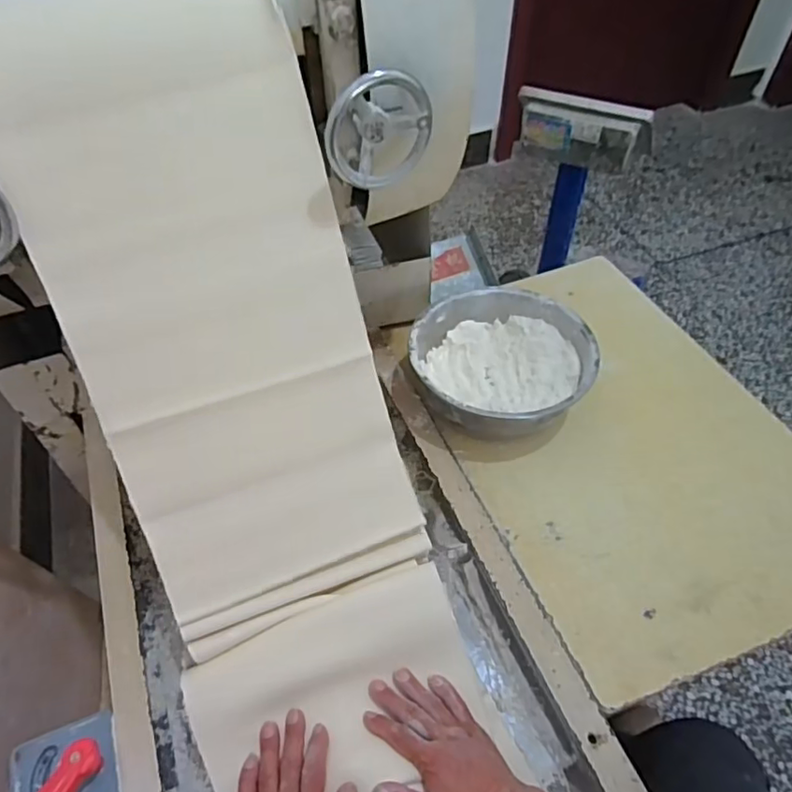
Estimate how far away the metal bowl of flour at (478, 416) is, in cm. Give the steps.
Endpoints: (408, 362), (600, 362)
True size ≈ 24.2 cm
Apparent size = 600 − 408 = 192 px
Focal length ≈ 580 px
Depth = focal length × true size / apparent size = 580 × 24.2 / 192 = 73.1 cm
